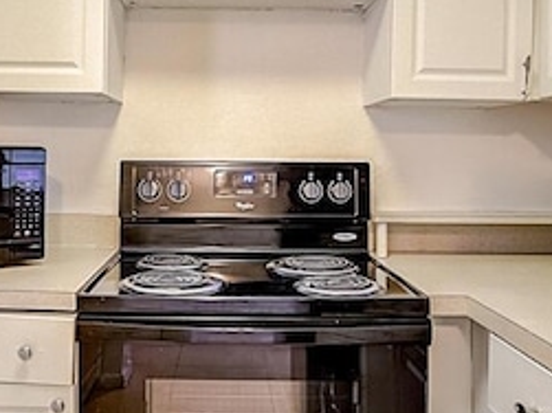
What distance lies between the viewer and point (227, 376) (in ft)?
4.68

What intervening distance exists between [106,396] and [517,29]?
1421 millimetres

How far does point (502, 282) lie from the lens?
64.2 inches

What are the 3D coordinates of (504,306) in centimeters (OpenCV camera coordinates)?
(46, 20, 138)

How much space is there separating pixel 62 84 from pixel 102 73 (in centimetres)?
11

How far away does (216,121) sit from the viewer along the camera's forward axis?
79.2 inches

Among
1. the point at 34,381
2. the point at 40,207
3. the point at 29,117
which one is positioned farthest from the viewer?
the point at 29,117

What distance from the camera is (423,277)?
1671 millimetres

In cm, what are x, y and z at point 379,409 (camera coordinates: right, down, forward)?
(22, 45, 147)

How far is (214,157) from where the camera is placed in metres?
2.01

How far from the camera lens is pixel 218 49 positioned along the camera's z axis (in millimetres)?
1992

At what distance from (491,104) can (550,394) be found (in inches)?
40.1

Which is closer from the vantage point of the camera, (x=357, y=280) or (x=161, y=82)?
(x=357, y=280)

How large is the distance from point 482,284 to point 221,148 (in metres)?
0.88

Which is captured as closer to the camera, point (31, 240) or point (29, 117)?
point (31, 240)

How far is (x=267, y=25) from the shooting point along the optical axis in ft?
6.57

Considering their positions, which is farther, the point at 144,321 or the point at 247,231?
the point at 247,231

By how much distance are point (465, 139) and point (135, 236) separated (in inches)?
43.0

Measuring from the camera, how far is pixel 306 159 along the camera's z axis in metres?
2.03

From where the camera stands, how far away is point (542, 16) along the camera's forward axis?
174 centimetres

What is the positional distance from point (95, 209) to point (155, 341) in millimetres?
727

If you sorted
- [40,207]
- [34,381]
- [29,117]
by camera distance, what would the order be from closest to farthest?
[34,381]
[40,207]
[29,117]

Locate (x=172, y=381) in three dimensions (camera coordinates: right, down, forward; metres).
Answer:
(-0.24, 0.39, 1.42)
